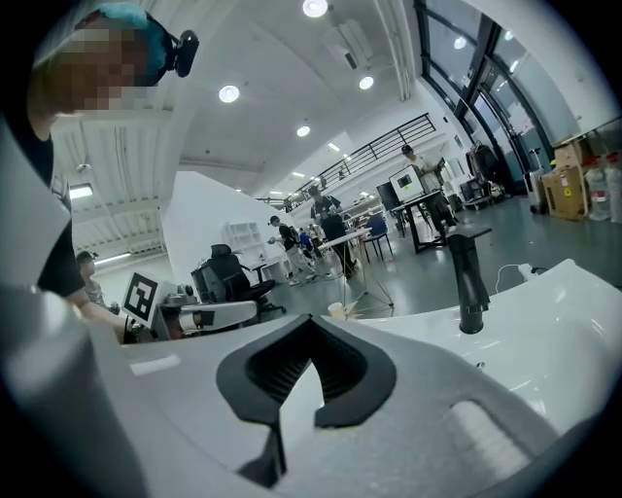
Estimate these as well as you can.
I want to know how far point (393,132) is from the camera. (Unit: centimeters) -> ~413.7 cm
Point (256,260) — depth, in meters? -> ~3.594 m
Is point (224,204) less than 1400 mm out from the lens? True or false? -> false
